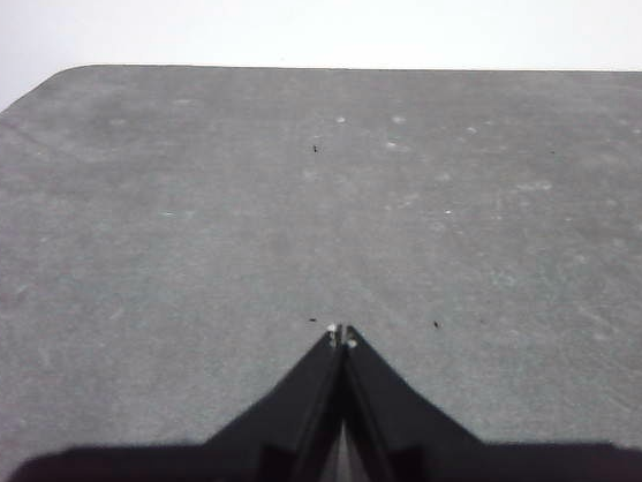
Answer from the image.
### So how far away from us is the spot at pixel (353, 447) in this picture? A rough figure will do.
Approx. 12 cm

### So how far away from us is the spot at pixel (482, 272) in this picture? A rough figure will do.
Approx. 35 cm

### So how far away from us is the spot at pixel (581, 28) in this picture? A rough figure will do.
Approx. 72 cm

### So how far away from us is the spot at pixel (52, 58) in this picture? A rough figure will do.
Approx. 75 cm

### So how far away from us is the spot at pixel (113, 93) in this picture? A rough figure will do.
Approx. 65 cm

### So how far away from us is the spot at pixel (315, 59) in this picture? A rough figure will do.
Approx. 75 cm

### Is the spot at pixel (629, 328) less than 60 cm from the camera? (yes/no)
Yes

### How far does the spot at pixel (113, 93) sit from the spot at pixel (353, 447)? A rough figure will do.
Approx. 64 cm

